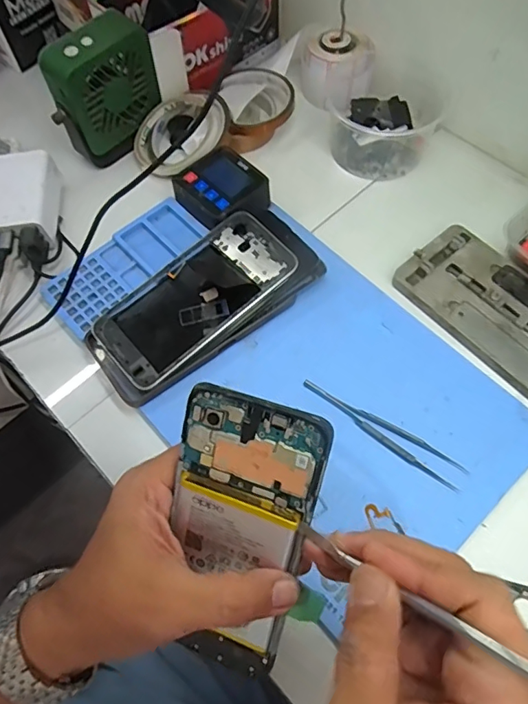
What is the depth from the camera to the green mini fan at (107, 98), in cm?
47.3
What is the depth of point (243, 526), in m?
0.252
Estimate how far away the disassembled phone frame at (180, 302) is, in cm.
40.6
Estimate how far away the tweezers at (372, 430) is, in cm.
37.3
